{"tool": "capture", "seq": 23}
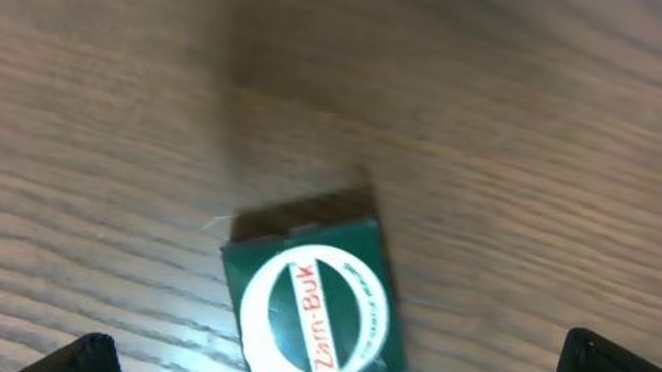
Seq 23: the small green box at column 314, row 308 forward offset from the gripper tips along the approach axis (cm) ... 6.9
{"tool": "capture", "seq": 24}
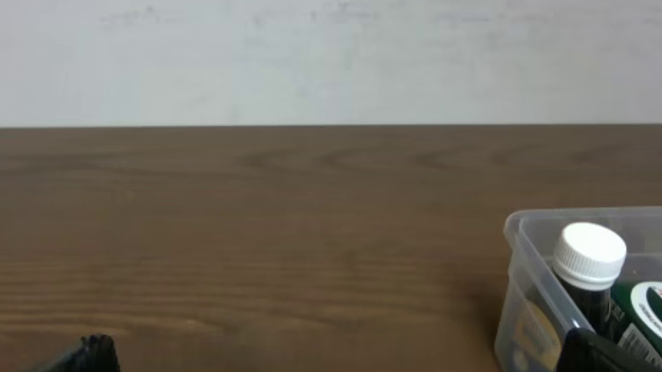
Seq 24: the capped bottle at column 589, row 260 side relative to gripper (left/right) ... right
